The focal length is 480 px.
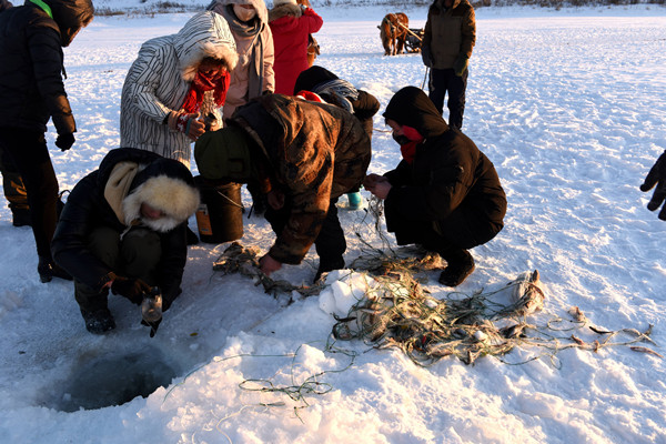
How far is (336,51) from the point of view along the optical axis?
13297 millimetres

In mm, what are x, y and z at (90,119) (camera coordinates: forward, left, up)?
(6180, 3140, 1329)

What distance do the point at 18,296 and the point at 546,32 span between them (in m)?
17.9

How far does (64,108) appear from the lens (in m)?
2.58

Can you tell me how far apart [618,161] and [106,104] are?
651 cm

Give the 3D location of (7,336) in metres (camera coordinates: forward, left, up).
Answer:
(2.44, 1.67, -0.59)

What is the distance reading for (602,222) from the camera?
351 centimetres

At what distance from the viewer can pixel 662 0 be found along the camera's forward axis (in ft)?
82.9

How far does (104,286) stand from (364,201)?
2.22 m

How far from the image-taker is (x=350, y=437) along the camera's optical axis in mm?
1592

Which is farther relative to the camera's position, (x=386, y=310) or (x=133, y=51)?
(x=133, y=51)

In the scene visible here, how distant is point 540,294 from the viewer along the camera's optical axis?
258cm

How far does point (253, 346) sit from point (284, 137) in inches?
36.9

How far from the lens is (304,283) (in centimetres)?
285

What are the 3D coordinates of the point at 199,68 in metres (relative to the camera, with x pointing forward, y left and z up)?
(2.71, 0.76, 0.87)

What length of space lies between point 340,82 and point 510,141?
3.06 metres

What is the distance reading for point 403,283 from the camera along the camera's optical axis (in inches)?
99.8

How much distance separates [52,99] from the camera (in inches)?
99.4

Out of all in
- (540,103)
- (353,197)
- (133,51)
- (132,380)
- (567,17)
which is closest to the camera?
(132,380)

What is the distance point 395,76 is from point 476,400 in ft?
27.7

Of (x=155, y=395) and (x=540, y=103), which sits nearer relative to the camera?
(x=155, y=395)

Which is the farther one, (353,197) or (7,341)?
(353,197)

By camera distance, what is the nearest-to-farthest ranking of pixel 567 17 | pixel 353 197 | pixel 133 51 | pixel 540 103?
pixel 353 197 → pixel 540 103 → pixel 133 51 → pixel 567 17
